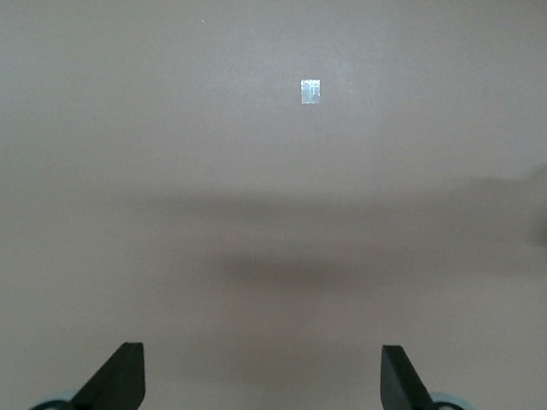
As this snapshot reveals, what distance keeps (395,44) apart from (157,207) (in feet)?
1.24

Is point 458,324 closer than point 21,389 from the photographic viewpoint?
Yes

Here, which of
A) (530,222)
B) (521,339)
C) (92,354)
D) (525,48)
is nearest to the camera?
(525,48)

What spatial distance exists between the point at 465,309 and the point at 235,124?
0.41 m

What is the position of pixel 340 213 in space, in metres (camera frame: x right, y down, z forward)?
(0.092, 0.011, 0.544)

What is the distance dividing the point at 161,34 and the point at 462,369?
0.62m

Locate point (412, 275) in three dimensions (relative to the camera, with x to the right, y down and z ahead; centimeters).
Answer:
(19.6, 9.9, 55.8)

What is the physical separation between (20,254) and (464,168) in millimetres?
627

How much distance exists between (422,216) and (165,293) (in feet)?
1.24

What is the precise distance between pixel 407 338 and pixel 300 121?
34.7 cm

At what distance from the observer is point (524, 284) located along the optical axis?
551mm

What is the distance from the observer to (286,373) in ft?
1.97

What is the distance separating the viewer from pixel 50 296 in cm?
59.4

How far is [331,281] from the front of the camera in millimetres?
566

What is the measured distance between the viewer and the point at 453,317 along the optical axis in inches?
22.33

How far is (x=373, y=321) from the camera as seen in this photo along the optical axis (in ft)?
1.89

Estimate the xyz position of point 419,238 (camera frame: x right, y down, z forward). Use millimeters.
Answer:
(202, 46, 546)

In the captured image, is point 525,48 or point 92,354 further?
point 92,354

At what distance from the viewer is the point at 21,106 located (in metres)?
0.53

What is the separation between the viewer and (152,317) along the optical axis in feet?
1.95

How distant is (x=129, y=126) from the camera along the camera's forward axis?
533 millimetres

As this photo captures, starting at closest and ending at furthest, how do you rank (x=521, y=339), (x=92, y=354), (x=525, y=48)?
(x=525, y=48) < (x=521, y=339) < (x=92, y=354)

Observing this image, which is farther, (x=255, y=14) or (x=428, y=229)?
(x=428, y=229)
